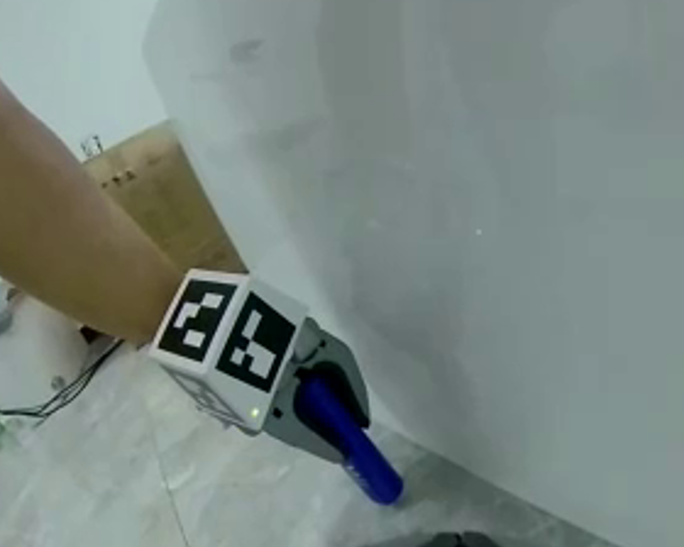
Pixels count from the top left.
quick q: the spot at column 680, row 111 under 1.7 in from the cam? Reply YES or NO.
NO
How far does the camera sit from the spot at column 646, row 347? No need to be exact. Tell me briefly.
Close to 6 in.
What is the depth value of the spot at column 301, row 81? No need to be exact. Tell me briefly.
Somewhere near 11 in.
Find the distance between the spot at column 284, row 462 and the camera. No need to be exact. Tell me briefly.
Depth: 21 in.
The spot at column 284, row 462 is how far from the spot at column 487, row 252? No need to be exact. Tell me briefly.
I'd say 19 in.
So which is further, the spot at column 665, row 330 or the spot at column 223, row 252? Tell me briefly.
It's the spot at column 223, row 252.
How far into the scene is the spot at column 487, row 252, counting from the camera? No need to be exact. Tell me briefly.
The spot at column 487, row 252 sits about 8 in away.
